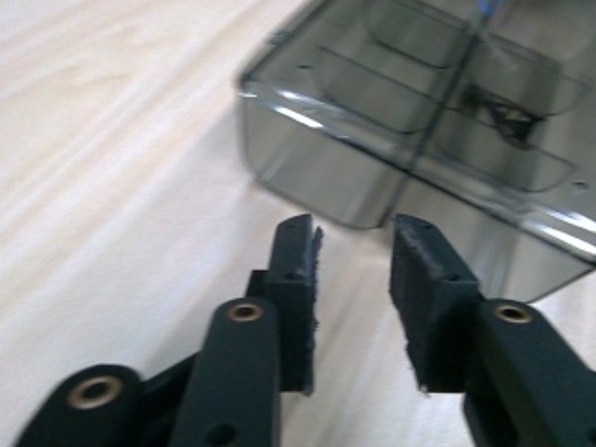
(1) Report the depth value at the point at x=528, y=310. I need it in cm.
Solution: 6.9 cm
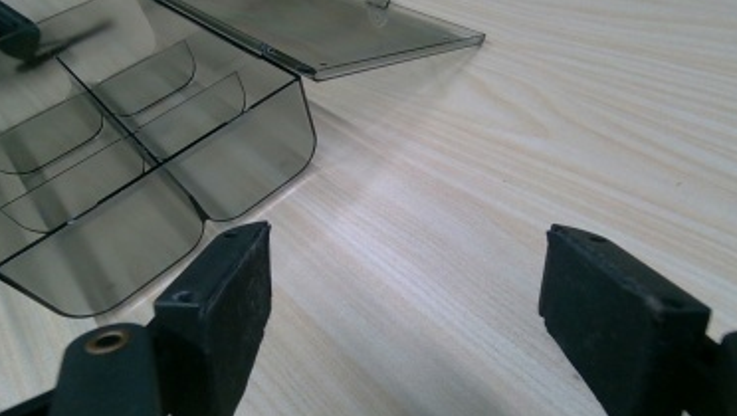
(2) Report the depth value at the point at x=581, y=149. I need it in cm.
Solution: 18.7 cm
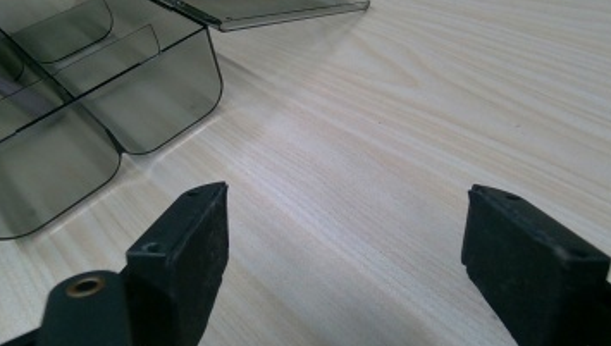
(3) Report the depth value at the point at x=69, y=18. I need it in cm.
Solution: 27.6 cm
